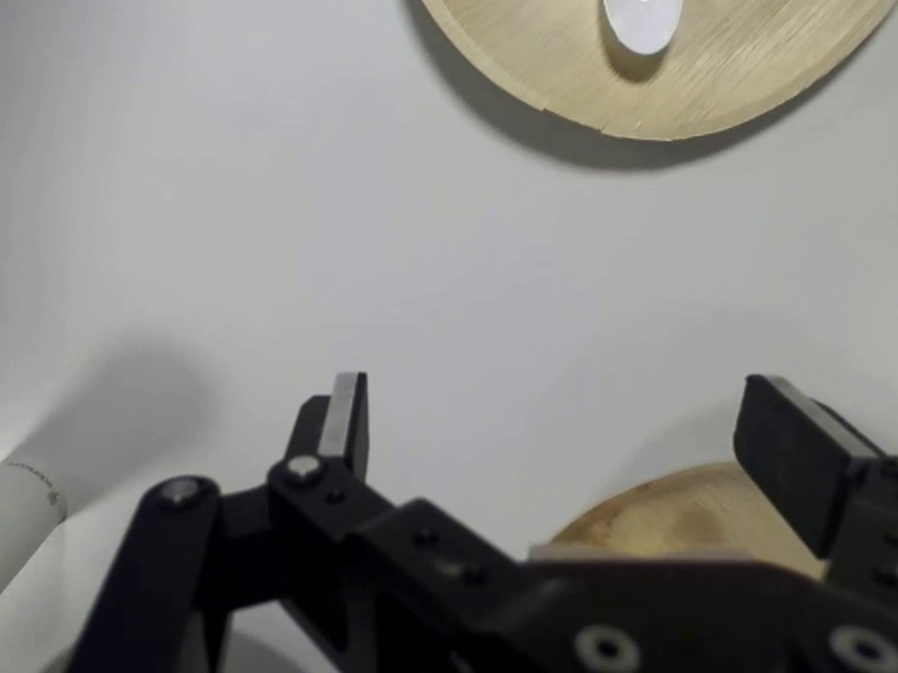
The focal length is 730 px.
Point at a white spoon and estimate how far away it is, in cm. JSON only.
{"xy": [644, 7], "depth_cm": 34.9}
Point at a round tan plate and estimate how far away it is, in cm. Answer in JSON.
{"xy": [684, 508], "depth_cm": 42.6}
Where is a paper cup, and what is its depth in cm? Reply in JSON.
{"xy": [3, 524], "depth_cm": 41.1}
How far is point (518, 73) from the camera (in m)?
0.357
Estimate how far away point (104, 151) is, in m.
0.394
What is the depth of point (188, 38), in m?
0.375
